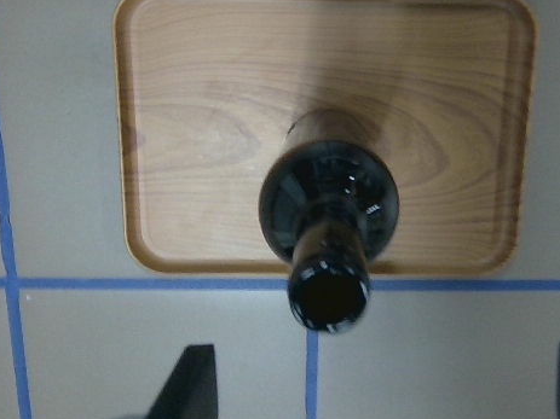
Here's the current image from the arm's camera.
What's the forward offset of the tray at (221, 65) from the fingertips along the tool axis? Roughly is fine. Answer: 0.27 m
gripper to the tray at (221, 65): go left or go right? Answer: Left
